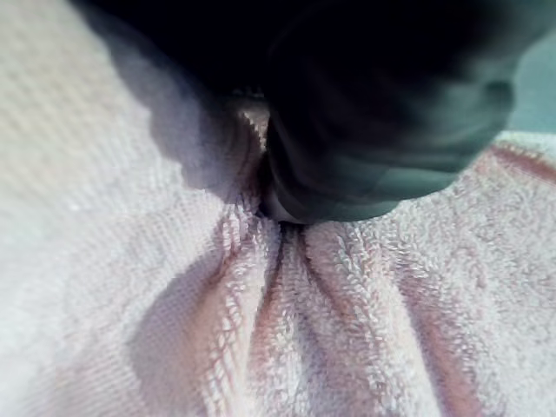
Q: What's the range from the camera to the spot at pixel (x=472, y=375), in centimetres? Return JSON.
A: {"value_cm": 7.8}
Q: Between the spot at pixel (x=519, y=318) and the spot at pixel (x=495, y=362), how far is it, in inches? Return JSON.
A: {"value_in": 0.7}
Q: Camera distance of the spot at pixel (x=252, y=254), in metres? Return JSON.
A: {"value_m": 0.080}
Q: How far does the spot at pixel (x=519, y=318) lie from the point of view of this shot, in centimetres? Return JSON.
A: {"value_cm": 8.5}
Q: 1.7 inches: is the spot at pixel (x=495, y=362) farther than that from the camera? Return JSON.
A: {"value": true}
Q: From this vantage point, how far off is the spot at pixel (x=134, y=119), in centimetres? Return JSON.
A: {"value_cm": 7.3}
